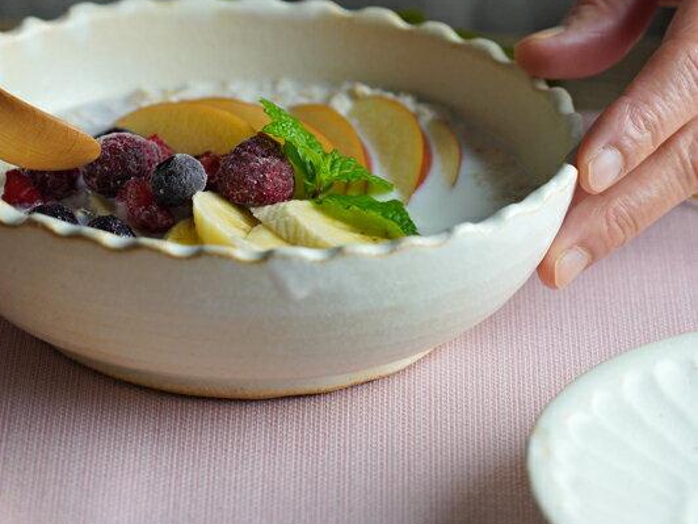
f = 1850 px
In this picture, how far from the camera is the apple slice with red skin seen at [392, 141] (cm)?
around 56.3 cm
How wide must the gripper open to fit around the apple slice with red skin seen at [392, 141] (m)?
around 0.016 m
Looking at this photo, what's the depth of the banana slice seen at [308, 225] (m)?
around 0.480 m
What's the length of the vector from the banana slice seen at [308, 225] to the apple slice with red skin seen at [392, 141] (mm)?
around 91 mm
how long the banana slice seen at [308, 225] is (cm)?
around 3.6 cm
